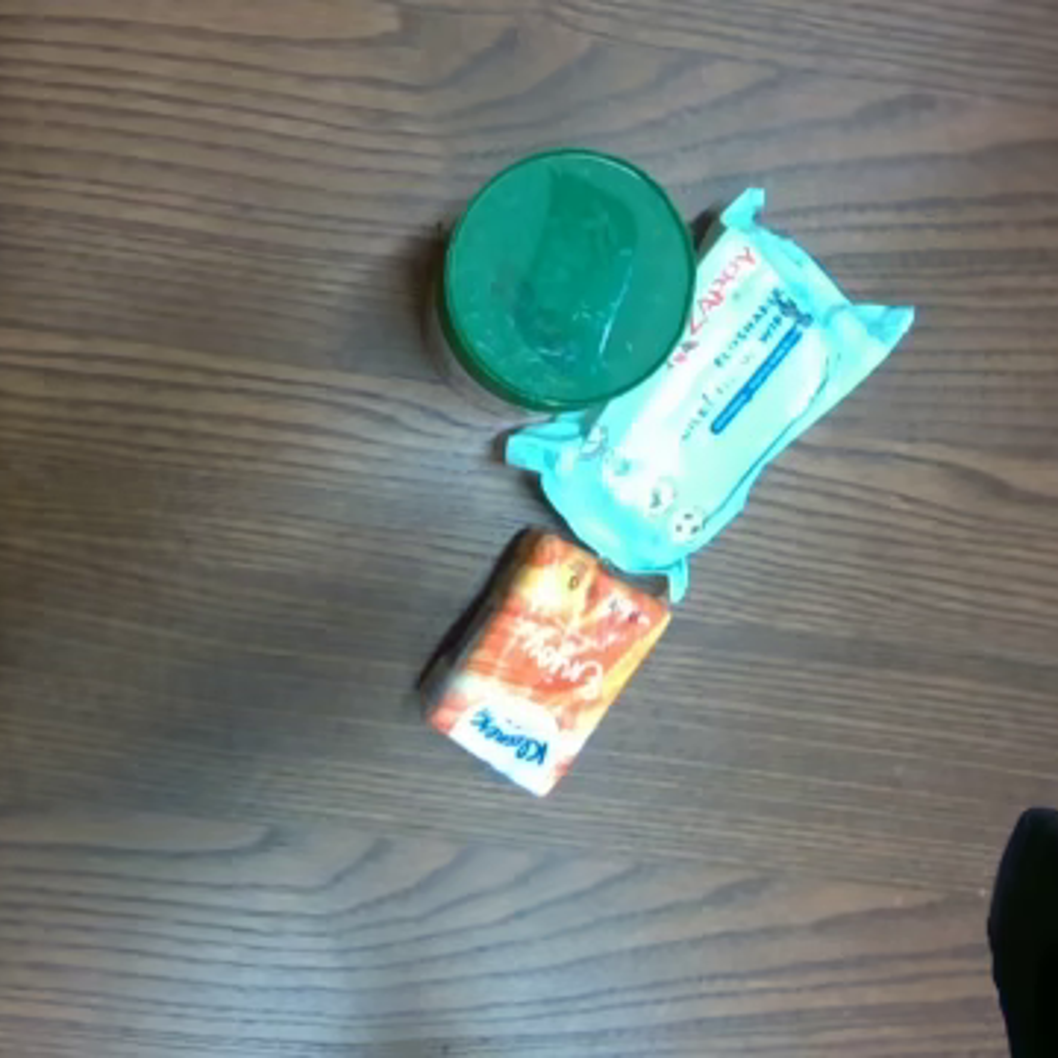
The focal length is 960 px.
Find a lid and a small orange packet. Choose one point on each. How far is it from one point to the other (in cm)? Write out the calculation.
Lid: pixel (568, 289), depth ≈ 24.0 cm
Small orange packet: pixel (559, 636), depth ≈ 30.9 cm
Offset in the image plane ≈ 9.5 cm
Depth offset = 30.9 - 24.0 = 6.9 cm
Straight-line distance = sqrt(offset in the image plane^2 + depth offset^2) = sqrt(9.5^2 + 6.9^2) = 11.7 cm
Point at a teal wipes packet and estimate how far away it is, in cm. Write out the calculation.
Position in the image: (650, 459)
Edge pixels: (580, 536), (812, 263)
Apparent span = sqrt((812 - 580)^2 + (536 - 263)^2) = 358 px
True span ≈ 11.7 cm
Distance from the camera = focal length * true span / apparent span = 960 * 11.7 / 358 = 31.4 cm
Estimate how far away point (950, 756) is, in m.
0.350
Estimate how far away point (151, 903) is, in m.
0.339
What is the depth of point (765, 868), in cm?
35.0
